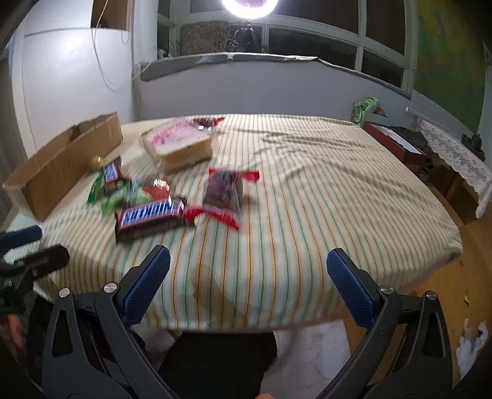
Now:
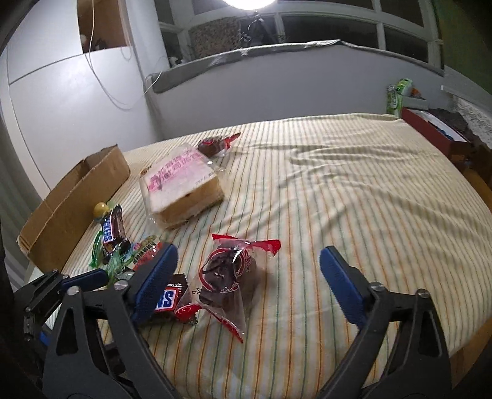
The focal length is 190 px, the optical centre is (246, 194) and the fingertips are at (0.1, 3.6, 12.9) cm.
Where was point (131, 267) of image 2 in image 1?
[140, 189]
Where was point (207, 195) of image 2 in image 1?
[202, 151]
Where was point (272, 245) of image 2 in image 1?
[254, 175]
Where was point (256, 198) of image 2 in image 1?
[237, 158]
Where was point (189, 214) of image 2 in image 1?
[187, 161]
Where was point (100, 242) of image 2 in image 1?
[101, 181]
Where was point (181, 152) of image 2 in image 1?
[181, 120]
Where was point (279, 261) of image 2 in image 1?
[257, 190]
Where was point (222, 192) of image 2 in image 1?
[212, 151]
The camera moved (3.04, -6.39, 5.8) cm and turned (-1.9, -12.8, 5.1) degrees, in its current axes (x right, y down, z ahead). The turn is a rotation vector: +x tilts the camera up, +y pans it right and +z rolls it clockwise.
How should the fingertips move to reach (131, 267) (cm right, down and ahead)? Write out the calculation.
Match in image 1: (140, 189)
Lens distortion: too large to triangulate
Estimated depth ~ 13.1 cm
Right of the camera ~ -9.7 cm
Down from the camera ~ 6.2 cm
From the fingertips = (right, down, depth) - fingertips = (-9.7, 6.2, 13.1) - (0.1, 3.6, 12.9) = (-9.8, 2.6, 0.2) cm
Between the fingers? no
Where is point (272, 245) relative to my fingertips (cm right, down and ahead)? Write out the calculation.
Match in image 1: (254, 175)
Lens distortion: small
Without the rotation = (254, 175) rotated by (1.9, 12.8, -5.1) degrees = (296, 165)
Disparity in y = 165 - 245 = -80 px
Pixels from centre = 165 - 194 = -29 px
Depth = (focal length * move down - pixels from centre * move ahead) / disparity = (190 * (-6.39) - (-29) * 5.8) / (-80) = (-1214.1 - (-168.2)) / (-80) = -1045.9 / (-80) = 13.1 cm
Right of the camera = (x - centre x) * depth / focal length = (272 - 246) * 13.1 / 190 = 1.8 cm
Down from the camera = (y - centre y) * depth / focal length = (245 - 194) * 13.1 / 190 = 3.5 cm
From the fingertips = (right, down, depth) - fingertips = (1.8, 3.5, 13.1) - (0.1, 3.6, 12.9) = (1.7, -0.1, 0.2) cm
Between the fingers? yes
